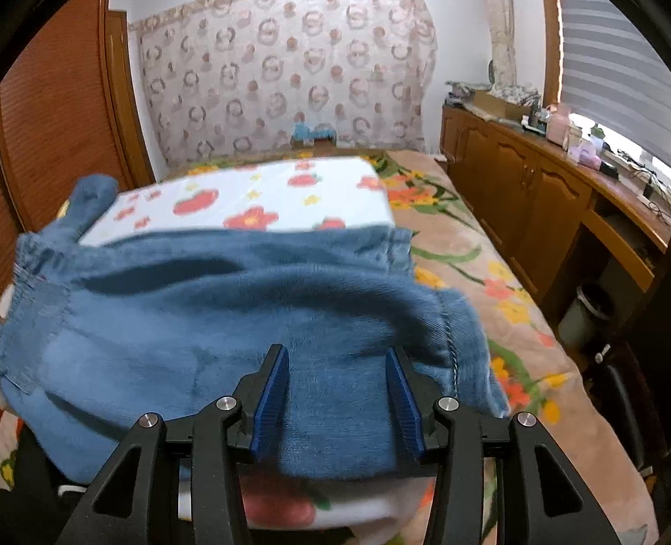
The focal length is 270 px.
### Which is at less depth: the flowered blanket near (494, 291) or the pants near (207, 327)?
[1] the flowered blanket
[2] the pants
[2] the pants

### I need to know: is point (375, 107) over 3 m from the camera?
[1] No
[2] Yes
[1] No

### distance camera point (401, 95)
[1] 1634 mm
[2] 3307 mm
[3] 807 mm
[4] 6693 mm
[1] 1634 mm

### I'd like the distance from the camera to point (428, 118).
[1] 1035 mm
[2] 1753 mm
[2] 1753 mm

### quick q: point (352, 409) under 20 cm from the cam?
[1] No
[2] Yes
[2] Yes

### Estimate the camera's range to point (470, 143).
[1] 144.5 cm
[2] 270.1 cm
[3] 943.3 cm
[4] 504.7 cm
[1] 144.5 cm

